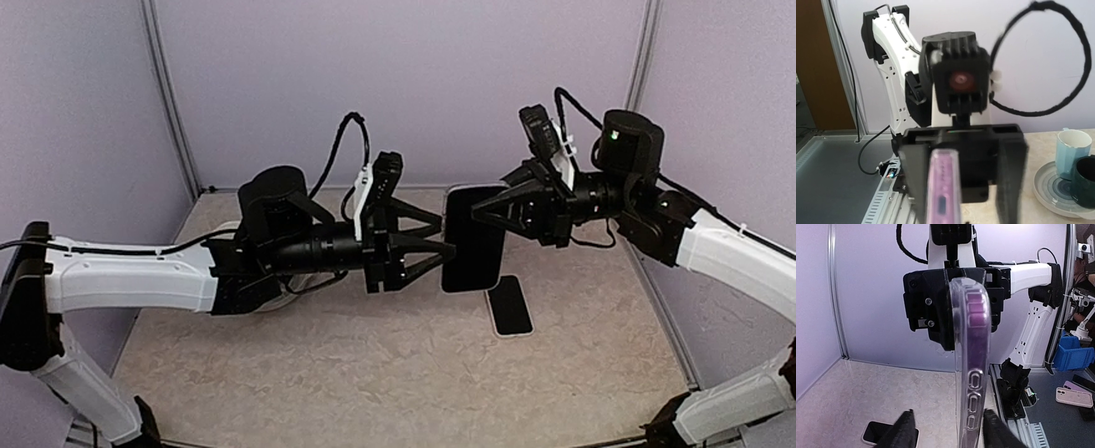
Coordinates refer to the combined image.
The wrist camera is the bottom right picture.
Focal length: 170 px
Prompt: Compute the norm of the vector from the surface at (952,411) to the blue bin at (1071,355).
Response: ~575mm.

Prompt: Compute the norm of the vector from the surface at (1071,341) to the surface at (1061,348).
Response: ~193mm.

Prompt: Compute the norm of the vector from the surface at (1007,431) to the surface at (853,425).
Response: ~489mm.

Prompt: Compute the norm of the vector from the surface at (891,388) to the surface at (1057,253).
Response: ~833mm.

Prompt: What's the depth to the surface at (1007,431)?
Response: ~65mm.

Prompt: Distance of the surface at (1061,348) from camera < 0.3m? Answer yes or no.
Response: No.

